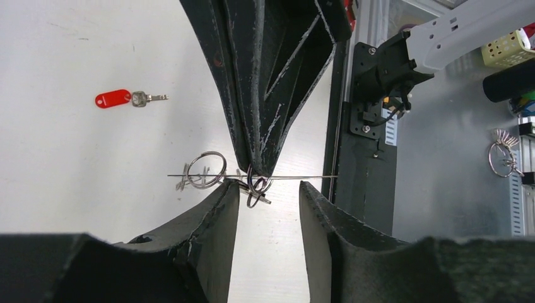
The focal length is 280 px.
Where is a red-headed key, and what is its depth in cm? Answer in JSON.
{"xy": [114, 98], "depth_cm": 40.3}
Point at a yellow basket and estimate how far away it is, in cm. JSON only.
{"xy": [506, 53], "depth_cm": 63.1}
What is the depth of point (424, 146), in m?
0.574
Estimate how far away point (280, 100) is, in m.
0.137
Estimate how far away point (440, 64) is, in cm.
39.3
